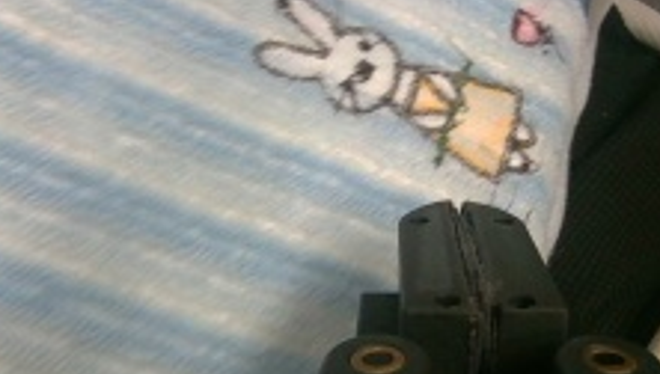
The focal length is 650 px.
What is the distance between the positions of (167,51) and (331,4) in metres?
0.04

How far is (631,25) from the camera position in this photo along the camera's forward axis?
211 millimetres

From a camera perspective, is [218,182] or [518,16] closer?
[218,182]

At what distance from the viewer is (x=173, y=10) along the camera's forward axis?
5.54 inches

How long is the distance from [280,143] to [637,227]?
0.11 m

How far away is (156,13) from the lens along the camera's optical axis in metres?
0.14

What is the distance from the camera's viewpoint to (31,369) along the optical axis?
4.42 inches

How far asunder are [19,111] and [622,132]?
157mm

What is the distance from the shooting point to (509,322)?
0.08 m

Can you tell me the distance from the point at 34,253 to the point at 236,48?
5.7 cm

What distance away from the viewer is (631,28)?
0.21 meters

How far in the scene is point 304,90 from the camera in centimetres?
13.9

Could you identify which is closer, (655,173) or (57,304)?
(57,304)

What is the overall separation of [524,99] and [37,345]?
0.11 meters

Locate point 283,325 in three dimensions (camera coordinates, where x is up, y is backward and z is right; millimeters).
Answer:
(-26, -122, -8)

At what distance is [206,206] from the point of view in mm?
127

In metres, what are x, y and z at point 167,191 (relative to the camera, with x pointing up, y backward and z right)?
(-0.001, -0.127, -0.031)

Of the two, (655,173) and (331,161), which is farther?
(655,173)

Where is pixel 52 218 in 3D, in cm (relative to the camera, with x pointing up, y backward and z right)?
(-0.6, -12.2, -5.0)

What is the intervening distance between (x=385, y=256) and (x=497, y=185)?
0.124 ft

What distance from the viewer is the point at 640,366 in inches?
2.73
